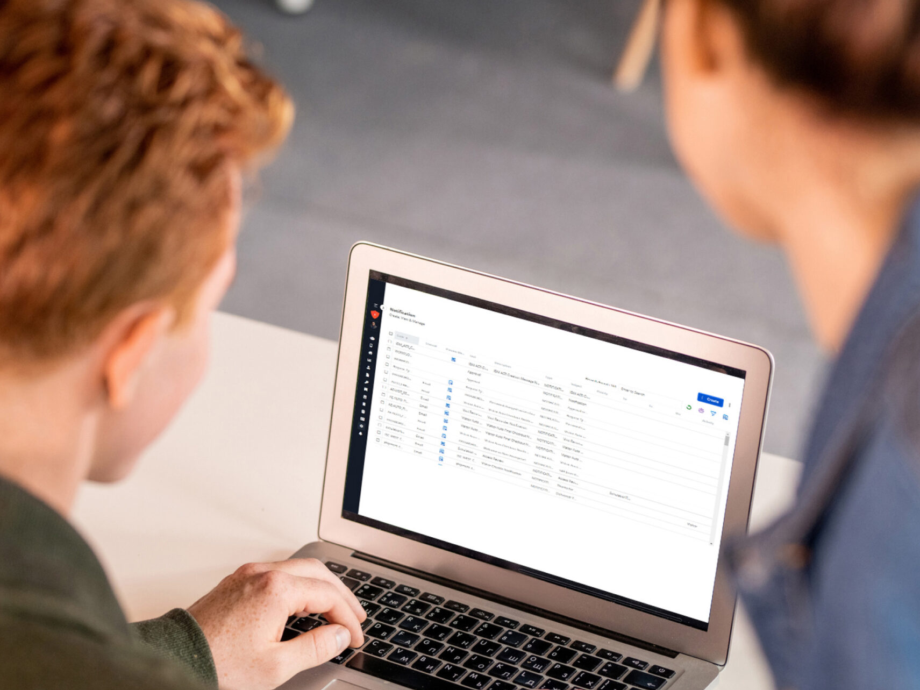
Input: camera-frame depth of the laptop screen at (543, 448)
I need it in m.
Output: 1.429
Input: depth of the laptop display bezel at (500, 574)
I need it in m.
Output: 1.471
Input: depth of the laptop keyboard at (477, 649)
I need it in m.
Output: 1.431
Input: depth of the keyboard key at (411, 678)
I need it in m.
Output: 1.407
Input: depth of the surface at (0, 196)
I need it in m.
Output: 1.052
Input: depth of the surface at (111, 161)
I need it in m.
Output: 1.063
